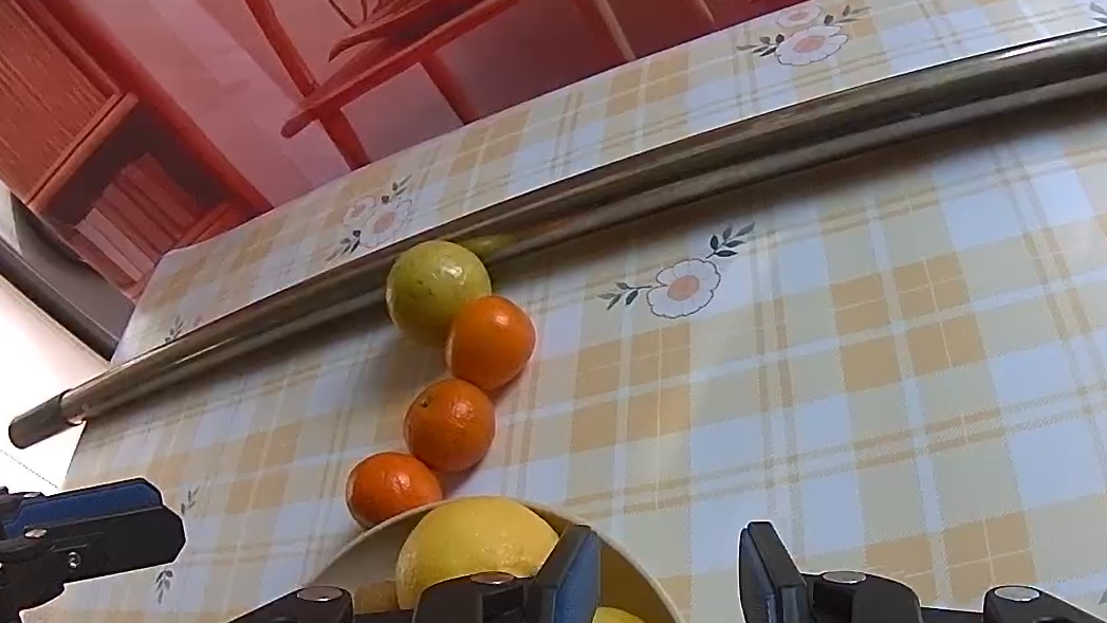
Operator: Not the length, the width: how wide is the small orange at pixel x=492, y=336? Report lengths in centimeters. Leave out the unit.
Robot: 3.5
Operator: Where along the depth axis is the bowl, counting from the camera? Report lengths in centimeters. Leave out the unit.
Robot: 27.2
